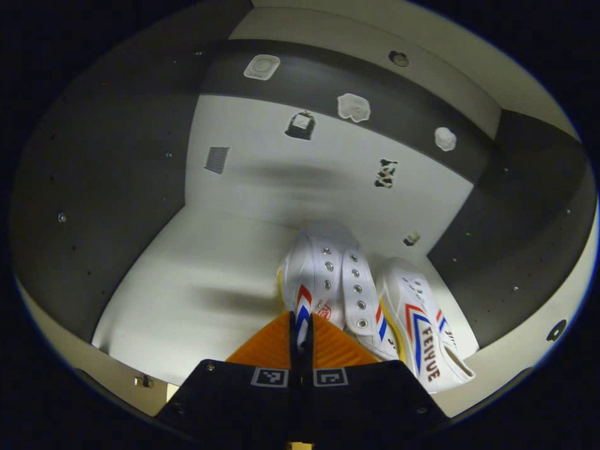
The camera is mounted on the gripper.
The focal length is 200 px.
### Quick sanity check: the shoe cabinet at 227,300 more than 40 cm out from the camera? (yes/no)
No

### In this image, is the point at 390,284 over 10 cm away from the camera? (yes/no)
Yes

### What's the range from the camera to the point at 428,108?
19.3 cm

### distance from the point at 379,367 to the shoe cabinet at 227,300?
15.5 cm

